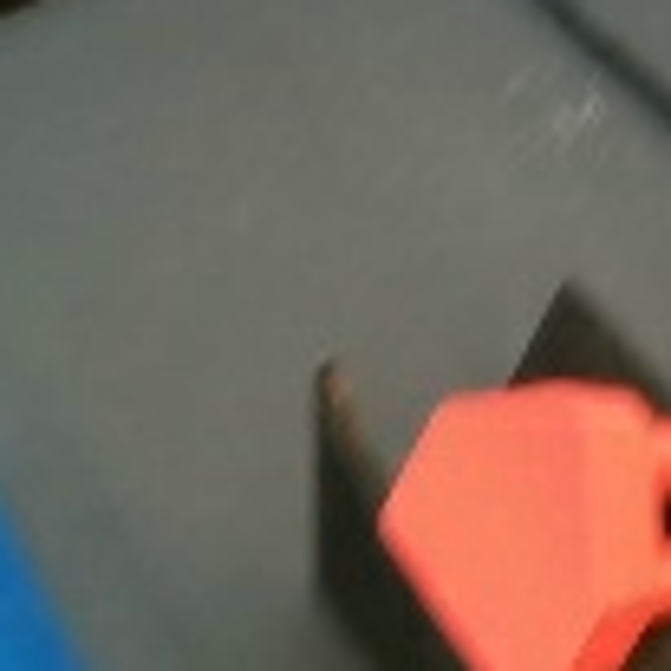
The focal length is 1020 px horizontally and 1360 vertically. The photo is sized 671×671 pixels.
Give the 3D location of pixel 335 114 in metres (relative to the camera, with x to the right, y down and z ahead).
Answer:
(0.001, -0.070, 0.431)

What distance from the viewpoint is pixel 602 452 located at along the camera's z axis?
22.5cm

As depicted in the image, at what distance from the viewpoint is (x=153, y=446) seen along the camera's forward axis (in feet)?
1.13

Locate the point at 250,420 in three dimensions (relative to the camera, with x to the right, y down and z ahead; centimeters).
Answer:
(-2.7, 2.0, 35.1)

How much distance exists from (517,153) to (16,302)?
0.20 metres

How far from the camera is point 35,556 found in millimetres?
325

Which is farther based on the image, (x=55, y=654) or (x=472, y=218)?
(x=472, y=218)

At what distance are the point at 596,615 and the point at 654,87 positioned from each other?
0.28 metres

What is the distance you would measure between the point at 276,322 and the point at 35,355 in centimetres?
8.0

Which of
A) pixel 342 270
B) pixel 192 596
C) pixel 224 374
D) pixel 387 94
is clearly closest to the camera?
pixel 192 596

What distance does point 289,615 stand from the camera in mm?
315

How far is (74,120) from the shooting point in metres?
0.42

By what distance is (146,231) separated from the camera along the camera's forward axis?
393 millimetres

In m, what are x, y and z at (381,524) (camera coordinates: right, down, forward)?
(0.012, 0.035, 0.260)

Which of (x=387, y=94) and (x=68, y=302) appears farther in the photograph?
(x=387, y=94)

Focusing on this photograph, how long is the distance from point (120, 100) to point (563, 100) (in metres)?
0.19

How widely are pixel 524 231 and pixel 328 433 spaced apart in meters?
0.16

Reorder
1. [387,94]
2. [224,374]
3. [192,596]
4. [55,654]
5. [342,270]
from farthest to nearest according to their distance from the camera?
[387,94] > [342,270] > [224,374] > [192,596] > [55,654]

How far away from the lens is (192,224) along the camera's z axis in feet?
1.30

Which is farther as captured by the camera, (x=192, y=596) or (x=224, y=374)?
(x=224, y=374)

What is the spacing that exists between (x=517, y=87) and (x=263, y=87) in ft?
0.36

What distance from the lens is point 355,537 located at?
27.7cm

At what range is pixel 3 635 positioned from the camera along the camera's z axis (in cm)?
25.6
